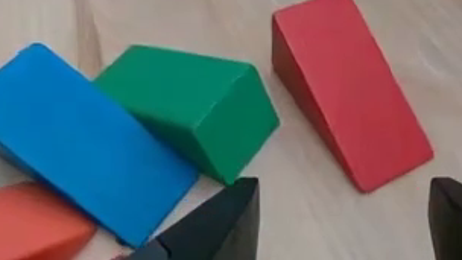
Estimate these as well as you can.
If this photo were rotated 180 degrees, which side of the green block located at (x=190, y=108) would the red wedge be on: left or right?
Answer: Left.
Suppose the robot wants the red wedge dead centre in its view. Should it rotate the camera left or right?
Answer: Right.
